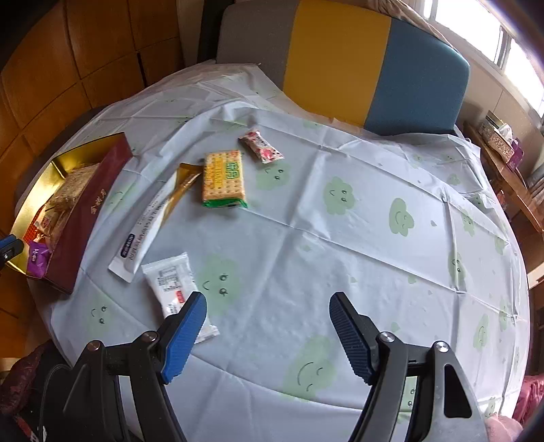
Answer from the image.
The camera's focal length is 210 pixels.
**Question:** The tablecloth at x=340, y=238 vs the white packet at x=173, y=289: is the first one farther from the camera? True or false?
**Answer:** true

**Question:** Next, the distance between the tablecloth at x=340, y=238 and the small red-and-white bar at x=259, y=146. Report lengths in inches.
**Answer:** 6.7 in

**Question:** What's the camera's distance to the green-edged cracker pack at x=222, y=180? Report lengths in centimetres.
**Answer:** 24.0 cm

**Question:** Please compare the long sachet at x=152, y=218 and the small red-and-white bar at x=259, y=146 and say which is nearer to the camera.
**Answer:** the long sachet

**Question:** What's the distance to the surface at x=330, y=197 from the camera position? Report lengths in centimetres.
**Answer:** 26.0 cm

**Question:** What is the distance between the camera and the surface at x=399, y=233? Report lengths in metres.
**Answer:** 0.238 m

